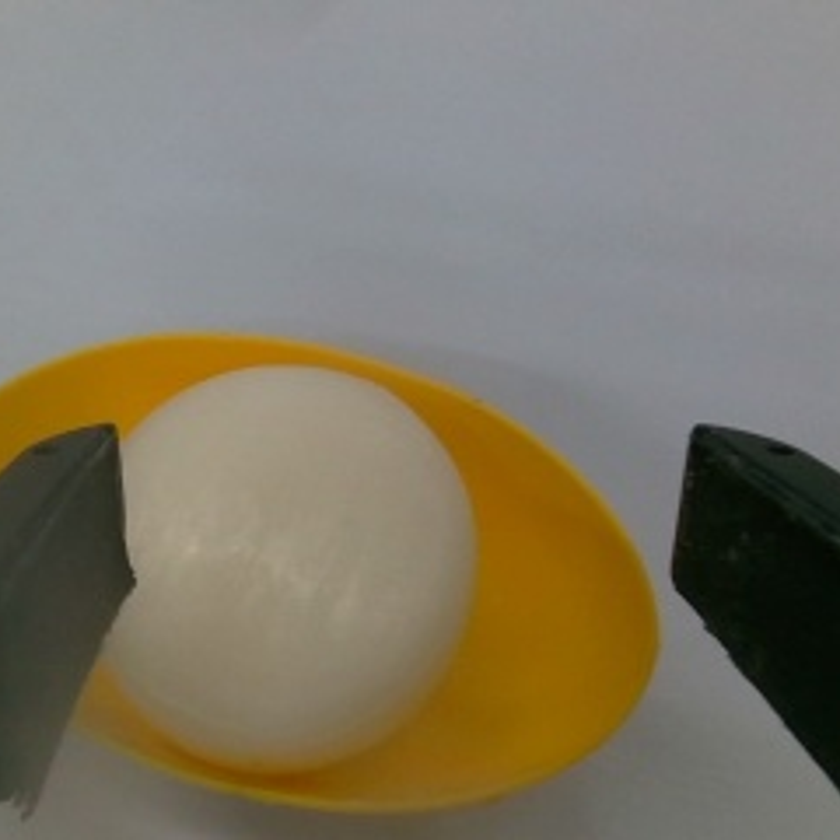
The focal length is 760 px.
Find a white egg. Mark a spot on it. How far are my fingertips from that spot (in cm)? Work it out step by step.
Where the fingertips would meet: pixel (391, 463), depth: about 11.2 cm
White egg: pixel (285, 638), depth: about 11.5 cm
Ahead = object depth - fingertip depth = 11.5 - 11.2 = 0.3 cm
Right of the fingertips: about -1.6 cm
Down from the fingertips: about 2.7 cm
Total distance = sqrt(ahead^2 + right^2 + down^2) = sqrt(0.3^2 + (-1.6)^2 + 2.7^2) = 3.2 cm
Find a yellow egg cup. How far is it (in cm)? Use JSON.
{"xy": [540, 691], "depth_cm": 12.7}
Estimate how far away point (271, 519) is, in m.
0.121
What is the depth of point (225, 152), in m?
0.244
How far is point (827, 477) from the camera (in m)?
0.080
